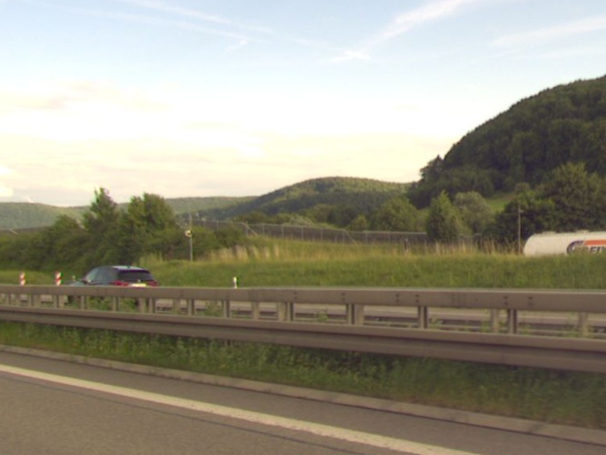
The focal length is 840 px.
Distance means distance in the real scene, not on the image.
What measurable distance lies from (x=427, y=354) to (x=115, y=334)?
821 cm

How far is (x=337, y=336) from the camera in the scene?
412 inches

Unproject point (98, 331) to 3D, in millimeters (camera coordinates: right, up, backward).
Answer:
(-3534, -1814, -16094)

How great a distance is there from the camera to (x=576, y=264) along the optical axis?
32.8 m

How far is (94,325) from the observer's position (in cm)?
1569

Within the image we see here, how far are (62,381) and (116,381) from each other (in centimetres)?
74

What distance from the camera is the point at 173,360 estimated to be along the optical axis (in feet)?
42.7

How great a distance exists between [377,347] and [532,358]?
2261 millimetres

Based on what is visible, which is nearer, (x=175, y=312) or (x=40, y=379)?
(x=40, y=379)

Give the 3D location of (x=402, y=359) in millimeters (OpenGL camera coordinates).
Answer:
(1178, -1509, -9867)

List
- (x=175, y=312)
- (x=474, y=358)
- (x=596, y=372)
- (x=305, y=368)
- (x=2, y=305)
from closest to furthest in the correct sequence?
(x=596, y=372)
(x=474, y=358)
(x=305, y=368)
(x=175, y=312)
(x=2, y=305)

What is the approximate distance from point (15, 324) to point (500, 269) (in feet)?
71.8

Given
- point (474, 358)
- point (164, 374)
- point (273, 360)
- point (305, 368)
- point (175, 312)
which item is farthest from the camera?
point (175, 312)

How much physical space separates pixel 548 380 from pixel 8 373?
8961 millimetres

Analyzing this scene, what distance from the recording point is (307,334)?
35.7 feet

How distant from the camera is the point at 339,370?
10.7 meters

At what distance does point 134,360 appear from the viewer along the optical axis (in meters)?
13.9

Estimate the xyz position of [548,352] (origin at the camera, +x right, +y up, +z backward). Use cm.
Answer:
(234, -116, -777)

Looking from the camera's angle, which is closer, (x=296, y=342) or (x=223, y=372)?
(x=296, y=342)

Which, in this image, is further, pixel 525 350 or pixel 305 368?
pixel 305 368

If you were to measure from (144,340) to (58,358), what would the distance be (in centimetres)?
170

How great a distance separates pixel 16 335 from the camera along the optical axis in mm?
18468

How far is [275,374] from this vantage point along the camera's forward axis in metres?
11.1
